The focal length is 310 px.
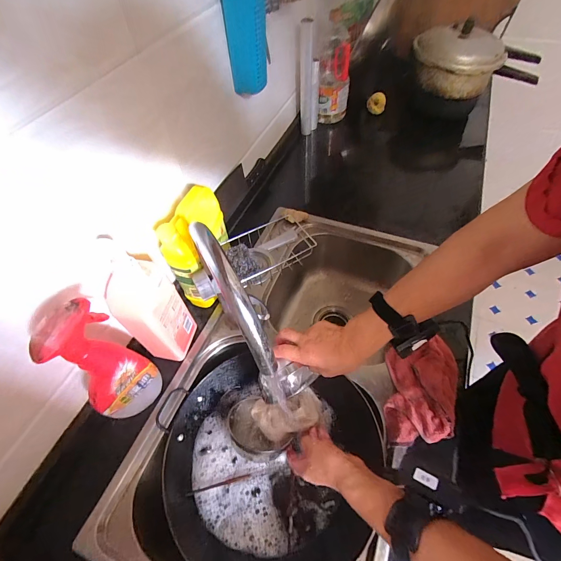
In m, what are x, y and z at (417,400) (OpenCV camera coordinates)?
(0.225, 0.198, 0.509)

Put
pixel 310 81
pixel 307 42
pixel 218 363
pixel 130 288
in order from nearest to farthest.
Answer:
1. pixel 130 288
2. pixel 218 363
3. pixel 307 42
4. pixel 310 81

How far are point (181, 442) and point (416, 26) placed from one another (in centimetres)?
125.0

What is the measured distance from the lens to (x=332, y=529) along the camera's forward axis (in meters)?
0.463

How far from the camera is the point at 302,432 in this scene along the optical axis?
53.5 centimetres

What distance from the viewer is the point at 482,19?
897 mm

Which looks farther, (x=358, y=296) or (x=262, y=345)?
(x=358, y=296)

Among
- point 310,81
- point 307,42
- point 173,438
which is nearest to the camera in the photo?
point 173,438

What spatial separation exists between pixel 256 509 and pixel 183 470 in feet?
0.444

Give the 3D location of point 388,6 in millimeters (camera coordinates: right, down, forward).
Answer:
(294, -744, 840)

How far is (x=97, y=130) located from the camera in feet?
1.326

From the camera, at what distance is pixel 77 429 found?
1.664ft

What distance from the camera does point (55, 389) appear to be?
1.509 feet

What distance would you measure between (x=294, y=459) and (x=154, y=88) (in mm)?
613

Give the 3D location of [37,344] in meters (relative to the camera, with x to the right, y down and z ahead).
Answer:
(-0.271, 0.072, 0.345)

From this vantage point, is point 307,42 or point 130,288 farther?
point 307,42

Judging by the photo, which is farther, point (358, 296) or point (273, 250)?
point (358, 296)

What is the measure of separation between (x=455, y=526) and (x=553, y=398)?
6.28 inches

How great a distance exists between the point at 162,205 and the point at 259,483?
0.522m

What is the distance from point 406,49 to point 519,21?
0.292 meters

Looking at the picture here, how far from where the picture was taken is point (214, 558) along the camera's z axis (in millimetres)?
445

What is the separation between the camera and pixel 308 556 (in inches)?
17.31

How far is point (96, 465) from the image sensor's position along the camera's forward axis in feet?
1.678
